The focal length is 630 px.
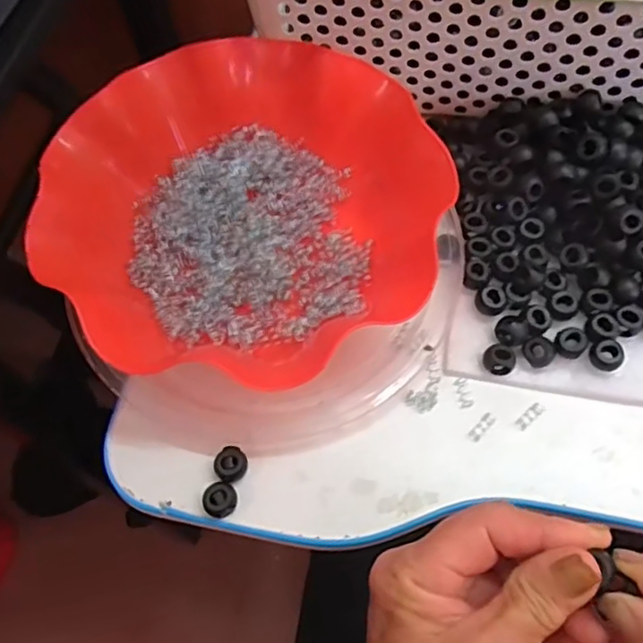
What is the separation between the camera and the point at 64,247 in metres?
0.351

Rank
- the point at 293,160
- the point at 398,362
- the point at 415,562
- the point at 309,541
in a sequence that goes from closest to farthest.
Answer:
the point at 415,562
the point at 309,541
the point at 398,362
the point at 293,160

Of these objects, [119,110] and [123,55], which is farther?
[123,55]

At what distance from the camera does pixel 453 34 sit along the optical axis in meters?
0.375

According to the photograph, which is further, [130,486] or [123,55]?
[123,55]

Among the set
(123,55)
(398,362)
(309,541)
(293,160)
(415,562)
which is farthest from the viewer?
(123,55)

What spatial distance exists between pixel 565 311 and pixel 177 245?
0.771ft

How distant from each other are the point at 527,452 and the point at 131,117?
0.309 m

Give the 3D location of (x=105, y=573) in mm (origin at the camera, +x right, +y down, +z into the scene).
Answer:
(-317, 369, 928)

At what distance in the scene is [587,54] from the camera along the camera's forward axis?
1.209 ft

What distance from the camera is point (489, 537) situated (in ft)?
0.818

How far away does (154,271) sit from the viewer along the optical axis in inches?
15.30

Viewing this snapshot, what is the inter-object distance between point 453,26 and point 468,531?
0.283 m

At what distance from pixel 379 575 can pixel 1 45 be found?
0.350 meters

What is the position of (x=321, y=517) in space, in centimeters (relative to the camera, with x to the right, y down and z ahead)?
(0.0, 10.3, 33.3)

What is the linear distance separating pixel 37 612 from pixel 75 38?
30.95 inches

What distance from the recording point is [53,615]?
0.910 m

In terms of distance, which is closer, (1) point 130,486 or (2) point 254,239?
(1) point 130,486

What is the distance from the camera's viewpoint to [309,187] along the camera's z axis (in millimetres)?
410

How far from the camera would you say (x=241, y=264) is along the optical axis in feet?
1.247

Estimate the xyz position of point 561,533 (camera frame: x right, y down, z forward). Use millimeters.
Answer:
(92, 81, 243)

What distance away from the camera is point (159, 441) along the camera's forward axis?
350 mm

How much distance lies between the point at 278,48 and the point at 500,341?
0.224m
